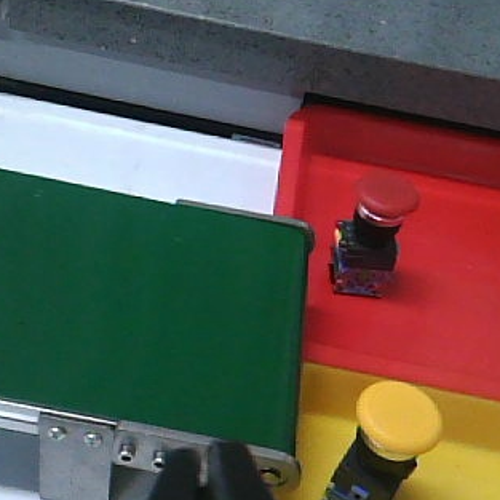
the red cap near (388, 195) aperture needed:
1.4in
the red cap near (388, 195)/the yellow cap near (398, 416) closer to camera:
the yellow cap
